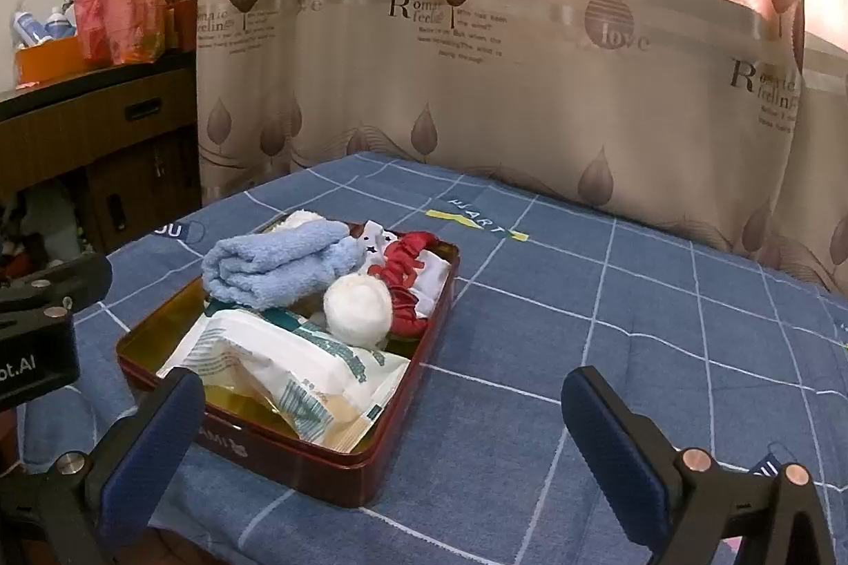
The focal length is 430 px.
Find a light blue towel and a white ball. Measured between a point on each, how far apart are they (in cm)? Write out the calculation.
Light blue towel: pixel (257, 271), depth ~ 25.0 cm
White ball: pixel (357, 302), depth ~ 24.6 cm
Difference across the image ~ 6.4 cm
Depth difference = 25.0 - 24.6 = 0.4 cm
Distance = sqrt(difference across the image**2 + depth difference**2) = sqrt(6.4**2 + 0.4**2) = 6.4 cm
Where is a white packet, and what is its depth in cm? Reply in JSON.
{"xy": [326, 387], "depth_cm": 21.4}
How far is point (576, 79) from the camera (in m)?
0.508
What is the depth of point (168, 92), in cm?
82.7
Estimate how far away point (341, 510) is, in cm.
19.7
